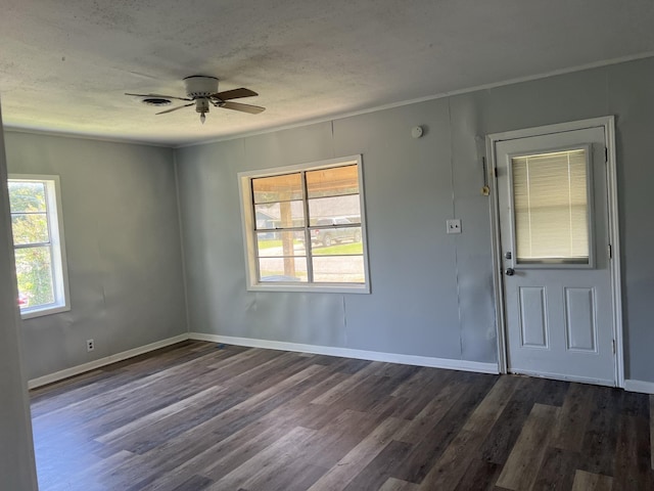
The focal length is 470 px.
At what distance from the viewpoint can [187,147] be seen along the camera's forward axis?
19.2ft

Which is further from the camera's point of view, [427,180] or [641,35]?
[427,180]

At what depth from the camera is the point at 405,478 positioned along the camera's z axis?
2588mm

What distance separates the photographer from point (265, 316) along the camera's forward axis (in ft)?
17.9

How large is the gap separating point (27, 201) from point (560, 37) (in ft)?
15.6

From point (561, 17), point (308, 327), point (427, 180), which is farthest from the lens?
point (308, 327)

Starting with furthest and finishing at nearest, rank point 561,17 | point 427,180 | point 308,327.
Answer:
point 308,327, point 427,180, point 561,17

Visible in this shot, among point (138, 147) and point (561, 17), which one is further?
point (138, 147)

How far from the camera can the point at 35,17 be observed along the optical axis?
2.18 meters

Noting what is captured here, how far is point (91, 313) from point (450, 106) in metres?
4.18

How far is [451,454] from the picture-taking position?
2807mm

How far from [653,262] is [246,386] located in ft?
11.2

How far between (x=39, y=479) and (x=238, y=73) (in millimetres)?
2815

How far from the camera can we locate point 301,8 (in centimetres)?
226

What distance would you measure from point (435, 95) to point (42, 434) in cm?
412

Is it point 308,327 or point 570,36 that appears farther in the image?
point 308,327

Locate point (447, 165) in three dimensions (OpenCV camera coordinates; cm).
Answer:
(107, -71, 418)

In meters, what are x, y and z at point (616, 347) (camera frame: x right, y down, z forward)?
(2.21, 0.78, 3.59)

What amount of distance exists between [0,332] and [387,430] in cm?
242

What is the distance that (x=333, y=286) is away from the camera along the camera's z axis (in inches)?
195

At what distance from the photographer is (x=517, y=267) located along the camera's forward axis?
155 inches

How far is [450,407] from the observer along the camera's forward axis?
11.4 feet

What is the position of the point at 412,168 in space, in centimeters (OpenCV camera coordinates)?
(79, -71, 435)
